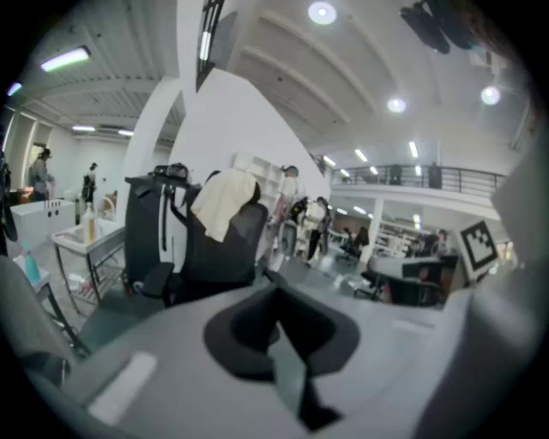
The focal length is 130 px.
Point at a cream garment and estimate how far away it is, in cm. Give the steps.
Position in the image: (226, 201)
Edge pixels: (205, 184), (240, 209)
Size in the image = sqrt((240 - 205)^2 + (209 - 184)^2) = 43 px
Real size ≈ 25.1 cm
Distance from the camera = focal length * real size / size in the image = 130 * 25.1 / 43 = 75.9 cm
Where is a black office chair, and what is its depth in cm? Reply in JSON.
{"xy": [214, 249], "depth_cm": 71.5}
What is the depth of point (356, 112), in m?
4.013
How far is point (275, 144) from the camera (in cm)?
256.1
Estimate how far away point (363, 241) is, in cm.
317.8
